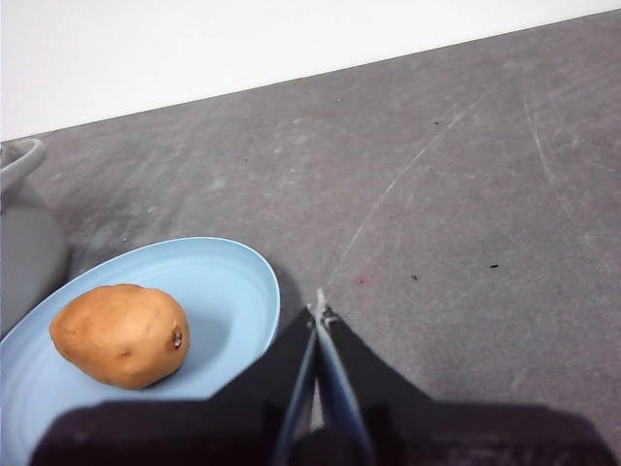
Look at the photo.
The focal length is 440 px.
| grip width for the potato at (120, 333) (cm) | 5.8 |
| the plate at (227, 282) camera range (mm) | 331 |
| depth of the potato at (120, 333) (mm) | 239 |
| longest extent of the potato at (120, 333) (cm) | 8.6 |
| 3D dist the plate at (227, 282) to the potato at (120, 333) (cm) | 10.1 |
